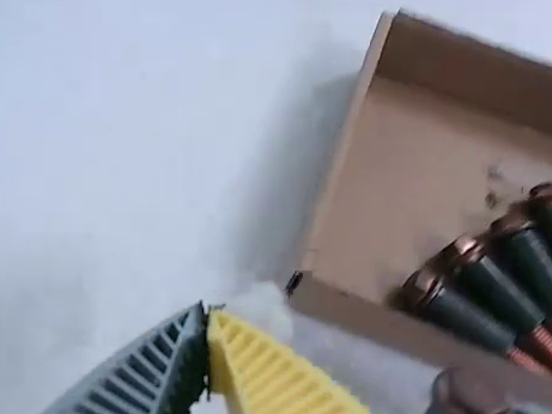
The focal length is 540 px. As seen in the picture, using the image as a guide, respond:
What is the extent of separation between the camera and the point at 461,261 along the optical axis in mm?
241

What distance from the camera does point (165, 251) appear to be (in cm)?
22.5

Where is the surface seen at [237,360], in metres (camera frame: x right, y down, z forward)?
(-0.008, 0.031, 0.108)

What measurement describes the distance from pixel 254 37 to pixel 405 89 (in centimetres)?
9.3

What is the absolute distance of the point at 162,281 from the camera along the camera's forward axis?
8.61 inches

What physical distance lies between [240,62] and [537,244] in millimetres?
165

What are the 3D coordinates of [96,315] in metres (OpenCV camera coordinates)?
(-0.070, 0.043, 0.207)

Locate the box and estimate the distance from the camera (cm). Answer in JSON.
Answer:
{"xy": [428, 165], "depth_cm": 29.1}

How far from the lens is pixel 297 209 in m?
0.245

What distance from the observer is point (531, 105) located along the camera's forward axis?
1.017ft

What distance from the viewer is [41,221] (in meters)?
0.221

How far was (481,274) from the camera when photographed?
9.32 inches

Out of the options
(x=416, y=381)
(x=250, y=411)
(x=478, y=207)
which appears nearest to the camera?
(x=250, y=411)

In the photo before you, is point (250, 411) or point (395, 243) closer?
point (250, 411)

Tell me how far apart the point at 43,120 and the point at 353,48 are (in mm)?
166

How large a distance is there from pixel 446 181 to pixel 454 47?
7.1 cm

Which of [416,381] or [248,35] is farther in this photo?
[248,35]

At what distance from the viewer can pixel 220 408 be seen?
0.656ft
